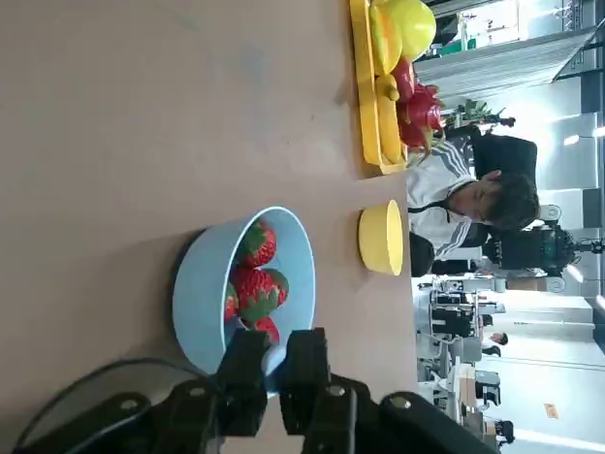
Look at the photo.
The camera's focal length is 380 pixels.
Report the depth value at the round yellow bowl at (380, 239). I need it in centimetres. about 53.5 centimetres
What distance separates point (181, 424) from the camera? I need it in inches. about 3.4 inches
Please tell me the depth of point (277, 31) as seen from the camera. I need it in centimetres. about 36.1 centimetres
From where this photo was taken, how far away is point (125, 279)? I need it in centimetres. about 19.4 centimetres
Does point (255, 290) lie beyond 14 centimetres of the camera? yes
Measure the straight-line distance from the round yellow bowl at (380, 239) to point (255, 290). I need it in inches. about 13.0 inches
